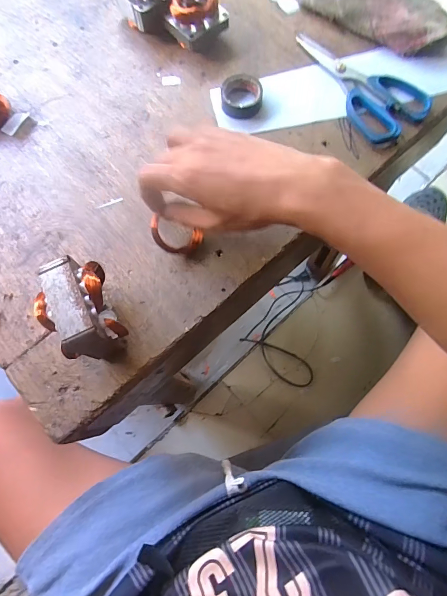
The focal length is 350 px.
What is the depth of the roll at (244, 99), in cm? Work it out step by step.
Opposite edges: (241, 73), (241, 119)
Physical size across the view ≈ 5.2 cm
Size in pixels = 119 − 73 = 46 px
Distance = focal length × physical size / size in pixels = 350 × 5.2 / 46 = 39.6 cm
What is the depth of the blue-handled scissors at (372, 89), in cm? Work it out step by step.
Opposite edges: (295, 39), (432, 101)
Physical size across the view ≈ 17.3 cm
Size in pixels = √((432 − 295)² + (101 − 39)²) = 150 px
Distance = focal length × physical size / size in pixels = 350 × 17.3 / 150 = 40.4 cm
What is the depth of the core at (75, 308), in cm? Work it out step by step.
Opposite edges: (68, 255), (68, 359)
Physical size across the view ≈ 9.0 cm
Size in pixels = 359 − 255 = 104 px
Distance = focal length × physical size / size in pixels = 350 × 9.0 / 104 = 30.3 cm
